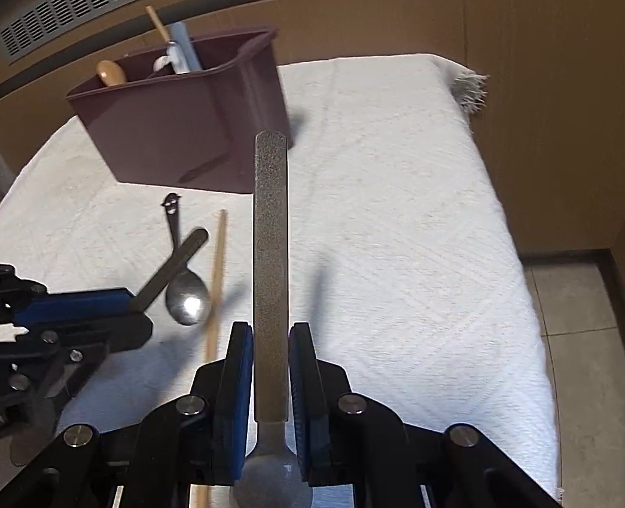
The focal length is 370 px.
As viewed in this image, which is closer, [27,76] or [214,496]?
[214,496]

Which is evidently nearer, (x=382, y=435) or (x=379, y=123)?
(x=382, y=435)

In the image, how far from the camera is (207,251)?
0.24 metres

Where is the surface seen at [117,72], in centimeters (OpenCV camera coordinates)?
(-18.4, -17.5, 28.7)

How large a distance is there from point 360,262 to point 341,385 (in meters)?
0.13

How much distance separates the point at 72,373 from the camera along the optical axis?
0.12 meters

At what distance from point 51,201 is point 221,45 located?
25.8cm

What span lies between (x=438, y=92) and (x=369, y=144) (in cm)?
12.0

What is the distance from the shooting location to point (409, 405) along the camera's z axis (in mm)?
160

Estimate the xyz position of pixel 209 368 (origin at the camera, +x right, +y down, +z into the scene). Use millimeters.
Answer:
(-28, 32, 96)

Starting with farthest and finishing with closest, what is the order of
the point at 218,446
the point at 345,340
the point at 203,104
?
the point at 203,104
the point at 345,340
the point at 218,446

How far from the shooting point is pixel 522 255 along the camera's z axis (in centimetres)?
69.6

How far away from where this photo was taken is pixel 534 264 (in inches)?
30.26

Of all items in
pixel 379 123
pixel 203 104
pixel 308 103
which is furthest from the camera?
pixel 308 103

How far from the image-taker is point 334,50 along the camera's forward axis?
1.405ft

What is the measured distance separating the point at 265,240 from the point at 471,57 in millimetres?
444

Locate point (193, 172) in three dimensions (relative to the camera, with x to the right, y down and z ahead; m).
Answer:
(-0.094, -0.065, 0.276)

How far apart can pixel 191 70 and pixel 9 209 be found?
309mm

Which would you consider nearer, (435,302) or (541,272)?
(435,302)

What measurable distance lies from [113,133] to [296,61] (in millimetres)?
278

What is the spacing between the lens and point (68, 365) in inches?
4.51

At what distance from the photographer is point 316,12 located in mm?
390

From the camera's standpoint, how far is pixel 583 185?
0.53 metres
